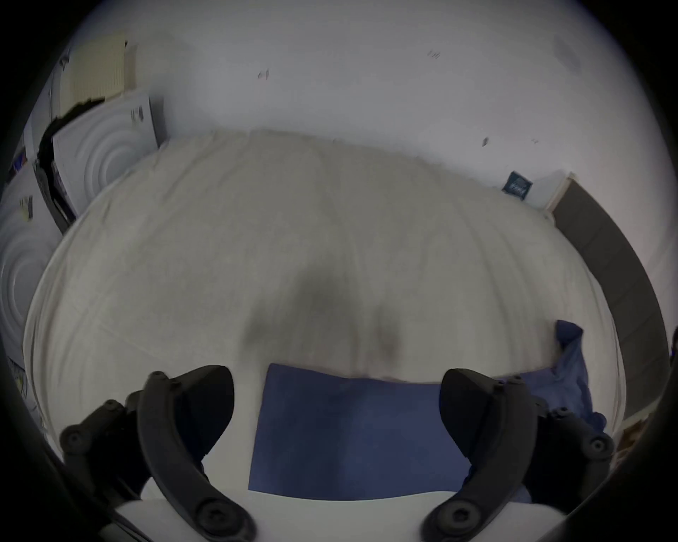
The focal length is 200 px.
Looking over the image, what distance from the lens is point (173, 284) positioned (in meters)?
0.195

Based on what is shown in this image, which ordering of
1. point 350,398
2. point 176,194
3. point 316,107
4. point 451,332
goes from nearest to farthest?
point 350,398 < point 451,332 < point 176,194 < point 316,107

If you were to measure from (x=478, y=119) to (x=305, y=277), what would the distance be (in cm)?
95.2

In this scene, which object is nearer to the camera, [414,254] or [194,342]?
[194,342]

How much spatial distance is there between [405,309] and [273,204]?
25.8 cm

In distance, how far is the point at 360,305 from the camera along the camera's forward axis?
0.219 meters

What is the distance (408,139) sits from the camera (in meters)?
0.693

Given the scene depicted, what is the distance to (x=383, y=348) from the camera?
0.631ft

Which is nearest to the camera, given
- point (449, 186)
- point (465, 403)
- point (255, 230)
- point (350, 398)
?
point (465, 403)

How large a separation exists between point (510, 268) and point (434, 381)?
31.4cm

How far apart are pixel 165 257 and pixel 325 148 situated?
0.509 m

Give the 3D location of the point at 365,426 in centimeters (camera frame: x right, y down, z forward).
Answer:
(2.3, 13.7, 14.3)

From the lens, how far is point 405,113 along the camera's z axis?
0.608 m

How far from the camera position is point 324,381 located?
165mm

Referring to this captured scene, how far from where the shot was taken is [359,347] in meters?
0.190

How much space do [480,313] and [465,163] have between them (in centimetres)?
82.5

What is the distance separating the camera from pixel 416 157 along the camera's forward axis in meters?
0.659

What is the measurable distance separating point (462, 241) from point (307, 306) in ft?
1.012

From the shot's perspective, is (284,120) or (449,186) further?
(284,120)

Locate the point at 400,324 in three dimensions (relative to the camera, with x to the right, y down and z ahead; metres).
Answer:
(0.068, 0.058, 0.211)

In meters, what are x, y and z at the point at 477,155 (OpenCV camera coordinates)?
(0.627, -0.532, 0.670)

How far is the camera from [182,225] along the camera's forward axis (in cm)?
25.5
